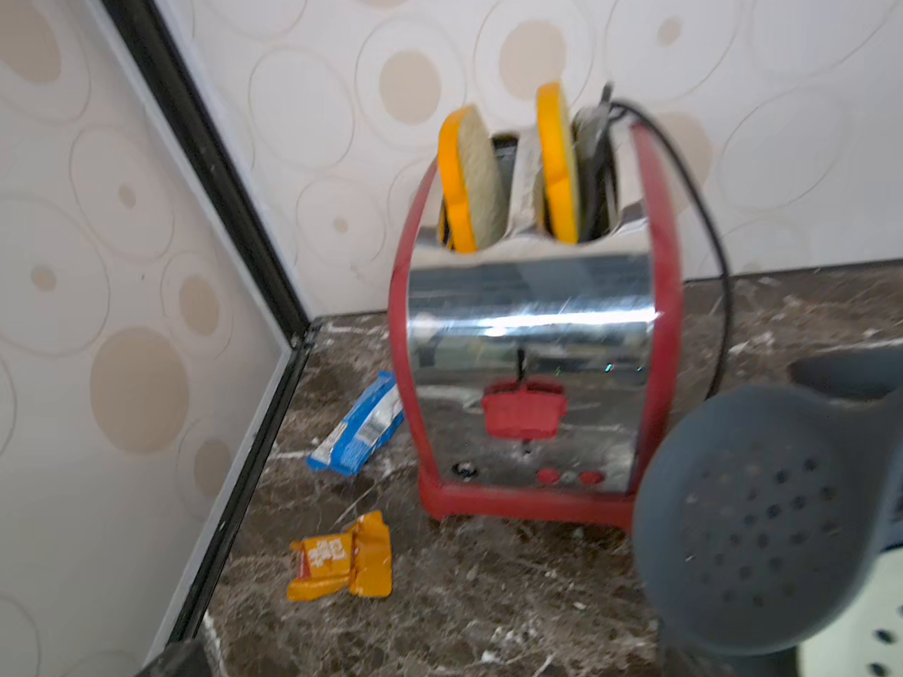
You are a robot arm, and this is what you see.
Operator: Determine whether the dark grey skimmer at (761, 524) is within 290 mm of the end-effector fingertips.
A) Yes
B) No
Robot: A) Yes
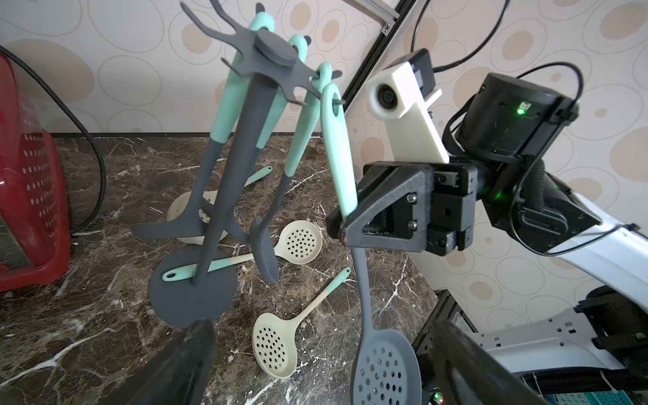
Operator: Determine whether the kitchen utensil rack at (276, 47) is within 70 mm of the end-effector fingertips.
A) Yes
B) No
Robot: B) No
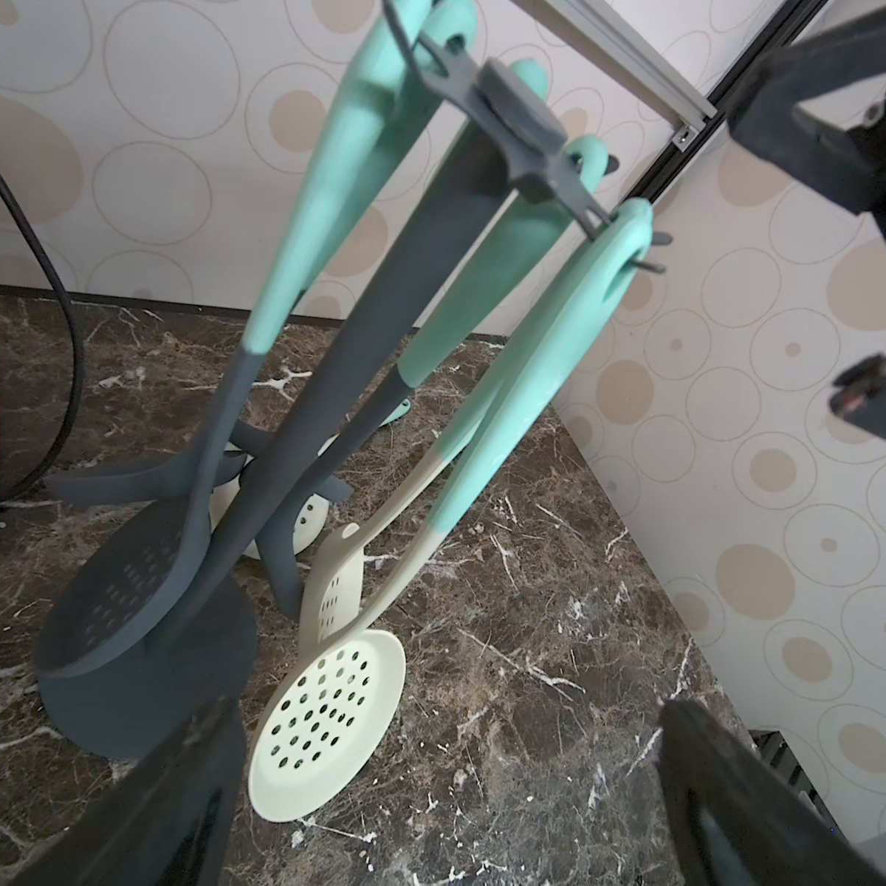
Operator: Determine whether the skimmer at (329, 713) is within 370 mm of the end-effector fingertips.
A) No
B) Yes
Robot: B) Yes
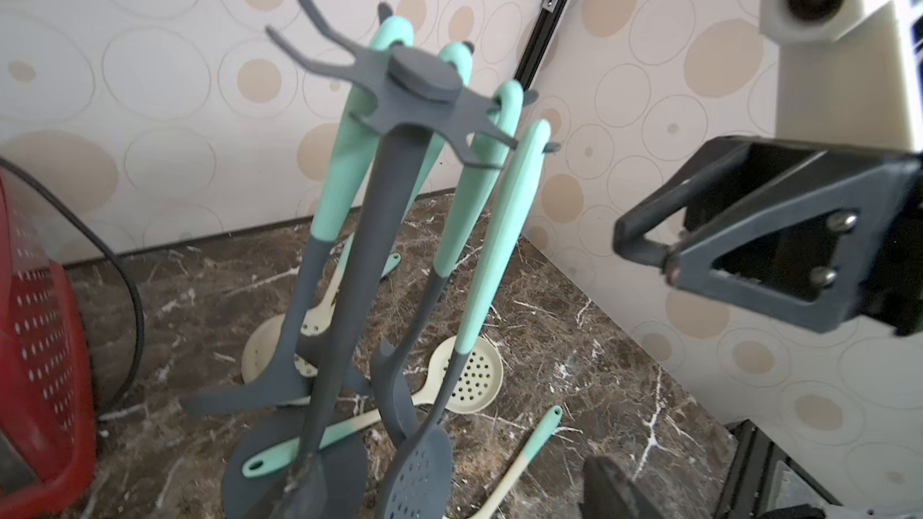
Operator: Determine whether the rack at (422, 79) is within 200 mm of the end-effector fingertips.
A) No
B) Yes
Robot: B) Yes
